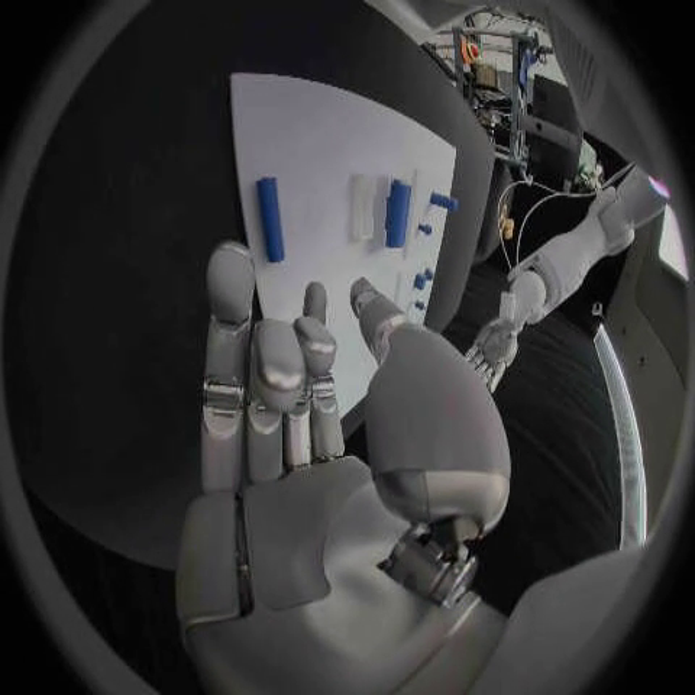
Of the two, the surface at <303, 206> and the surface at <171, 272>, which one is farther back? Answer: the surface at <303, 206>
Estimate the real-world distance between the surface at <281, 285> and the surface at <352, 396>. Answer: It comes to 233 mm.
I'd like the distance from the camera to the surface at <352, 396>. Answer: It's about 354 mm away.
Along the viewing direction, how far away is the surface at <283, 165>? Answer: Its depth is about 120 mm.
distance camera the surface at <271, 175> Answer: Approximately 118 mm.
